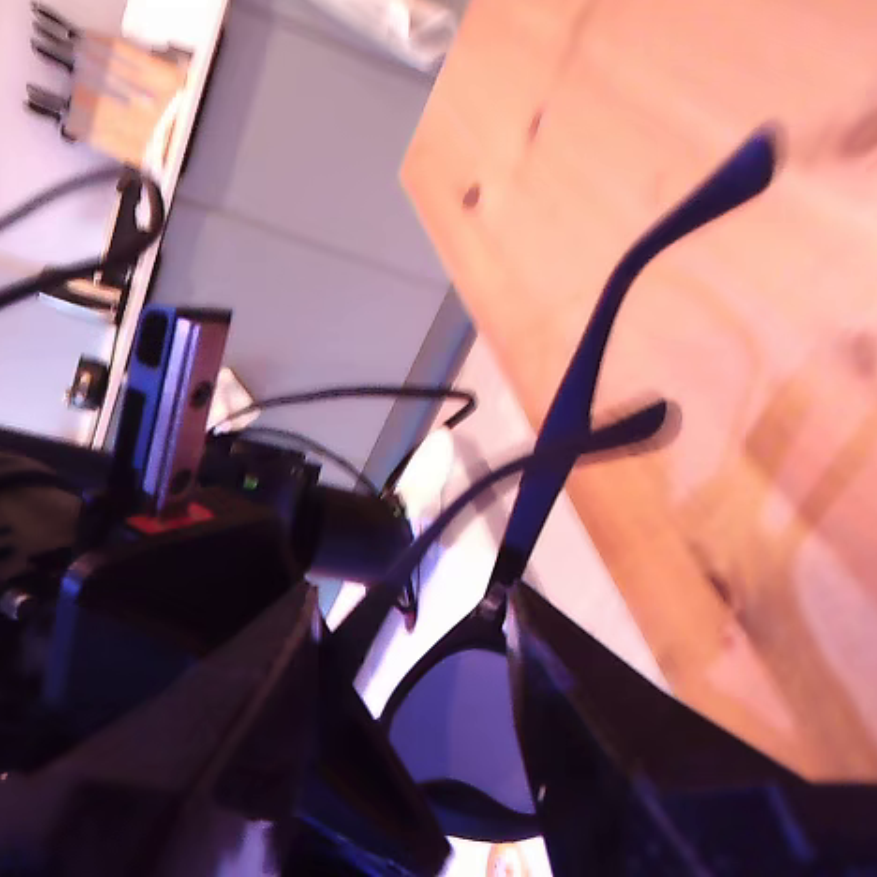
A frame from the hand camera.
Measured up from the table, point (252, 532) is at 18.7 centimeters.
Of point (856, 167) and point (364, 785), point (364, 785) is higher.
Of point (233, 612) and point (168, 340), point (168, 340) is higher.
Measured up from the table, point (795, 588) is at 0.0 centimeters.
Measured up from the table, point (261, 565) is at 18.2 centimeters.
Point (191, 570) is 20.0 centimeters above the table.
